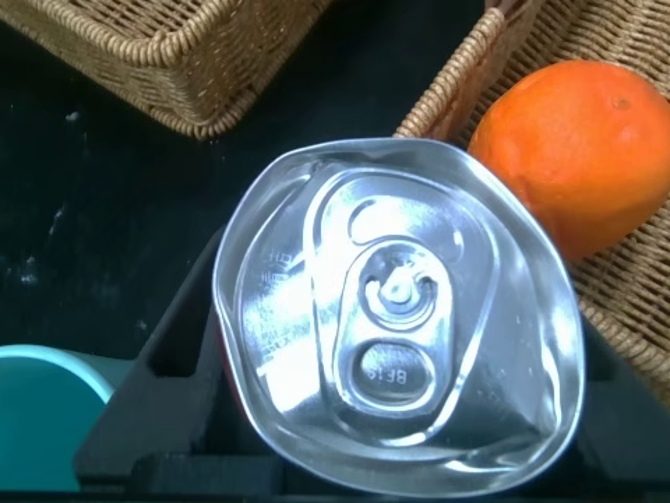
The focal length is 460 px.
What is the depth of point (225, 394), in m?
0.083
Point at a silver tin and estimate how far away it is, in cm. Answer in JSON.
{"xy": [395, 302], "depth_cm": 8.1}
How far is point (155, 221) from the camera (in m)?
0.229
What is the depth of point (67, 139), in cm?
24.4
